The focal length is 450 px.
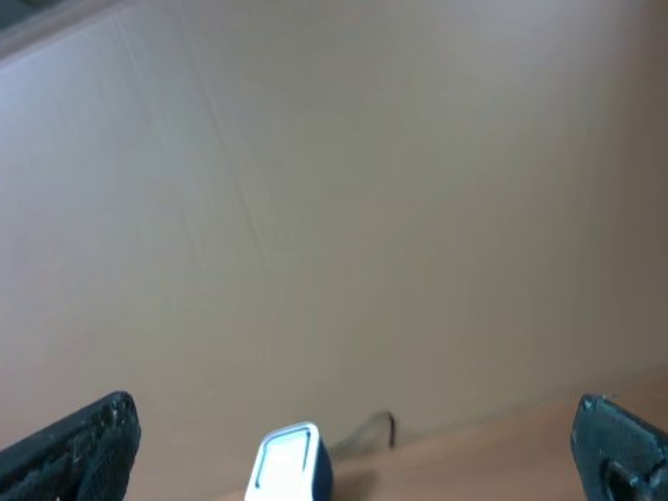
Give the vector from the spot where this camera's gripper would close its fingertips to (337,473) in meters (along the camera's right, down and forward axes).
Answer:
(0.001, 0.284, 0.548)

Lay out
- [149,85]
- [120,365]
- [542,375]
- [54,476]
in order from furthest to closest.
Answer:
[120,365] > [149,85] > [542,375] > [54,476]

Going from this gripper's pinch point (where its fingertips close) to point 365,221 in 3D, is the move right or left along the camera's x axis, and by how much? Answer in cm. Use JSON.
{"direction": "right", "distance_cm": 4.0}

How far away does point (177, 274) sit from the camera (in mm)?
701

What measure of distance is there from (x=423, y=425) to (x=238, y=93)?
1.794 ft

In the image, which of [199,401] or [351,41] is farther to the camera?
[199,401]

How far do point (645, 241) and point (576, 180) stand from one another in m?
0.118

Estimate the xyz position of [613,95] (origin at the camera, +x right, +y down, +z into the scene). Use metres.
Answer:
(0.356, -0.198, 0.553)

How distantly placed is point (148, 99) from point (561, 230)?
0.620 meters

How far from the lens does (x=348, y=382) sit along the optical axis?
66.3 cm

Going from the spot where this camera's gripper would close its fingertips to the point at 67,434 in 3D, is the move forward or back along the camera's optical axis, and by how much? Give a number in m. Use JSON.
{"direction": "back", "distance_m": 0.020}

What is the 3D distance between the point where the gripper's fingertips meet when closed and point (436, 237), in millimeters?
542

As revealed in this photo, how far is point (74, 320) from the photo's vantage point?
74.5 cm

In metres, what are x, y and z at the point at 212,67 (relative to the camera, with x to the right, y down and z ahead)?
(-0.175, -0.265, 0.660)

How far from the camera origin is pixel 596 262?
57.7 cm

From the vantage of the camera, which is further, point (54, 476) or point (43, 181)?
point (43, 181)

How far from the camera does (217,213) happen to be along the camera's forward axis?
67.9 centimetres

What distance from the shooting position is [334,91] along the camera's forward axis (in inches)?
24.68

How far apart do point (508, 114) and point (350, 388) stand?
1.450 feet

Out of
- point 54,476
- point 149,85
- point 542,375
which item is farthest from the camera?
point 149,85

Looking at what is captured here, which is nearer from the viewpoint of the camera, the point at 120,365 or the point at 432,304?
the point at 432,304

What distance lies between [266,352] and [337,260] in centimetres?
17.8

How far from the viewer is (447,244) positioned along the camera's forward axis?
2.016ft

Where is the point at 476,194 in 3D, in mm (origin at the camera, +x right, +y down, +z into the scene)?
(193, -76, 600)

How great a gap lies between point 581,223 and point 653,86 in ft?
0.622

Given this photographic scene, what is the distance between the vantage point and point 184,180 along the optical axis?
0.685 meters

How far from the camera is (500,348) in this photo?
61.3 centimetres
